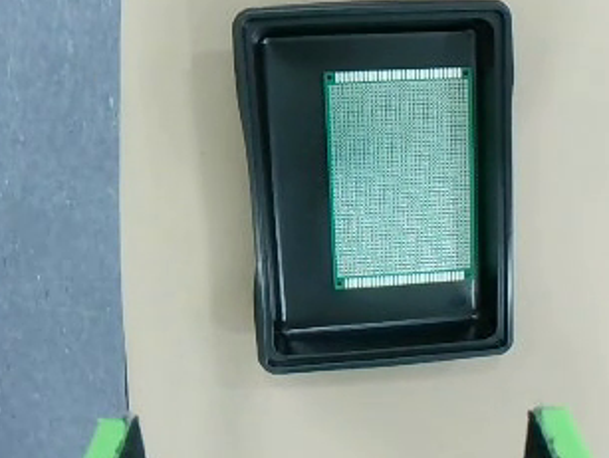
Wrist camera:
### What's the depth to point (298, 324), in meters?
0.401 m

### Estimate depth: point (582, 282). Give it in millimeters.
405 mm

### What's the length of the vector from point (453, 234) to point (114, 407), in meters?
1.138 m

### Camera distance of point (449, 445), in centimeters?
42.6 cm

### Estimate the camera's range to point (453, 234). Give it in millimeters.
394 mm

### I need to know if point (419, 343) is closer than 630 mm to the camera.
yes

